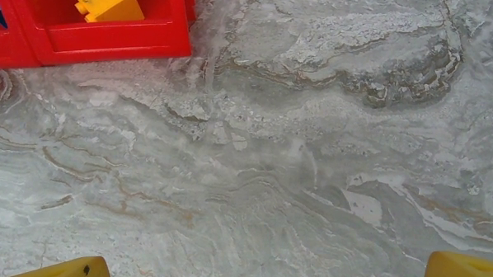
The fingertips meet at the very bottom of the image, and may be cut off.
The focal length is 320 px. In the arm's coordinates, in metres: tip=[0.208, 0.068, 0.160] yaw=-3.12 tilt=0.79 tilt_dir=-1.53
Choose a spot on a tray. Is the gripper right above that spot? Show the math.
Tray: pixel (107, 39)
Where the gripper would land: (271, 267)
Offset right in the picture ≈ -0.122 m
Offset up in the picture ≈ 0.165 m
Picture right, in the arm's axes = (cos(yaw), sin(yaw)) = (cos(-3.12), sin(-3.12)) = (-1.000, -0.022)
Picture up, in the arm's axes = (-sin(yaw), cos(yaw)) = (0.022, -1.000)
Move = offset right · picture right + offset up · picture up = -0.122 · (-1.000, -0.022) + 0.165 · (0.022, -1.000) = (0.126, -0.162) m
New position = tip + move = (0.208, 0.068) + (0.126, -0.162) = (0.334, -0.094) m
Distance to move = √(0.126² + (-0.162)²) = 0.205 m
Lined up (within 0.02 m)? 0.205 ≥ 0.02, so no
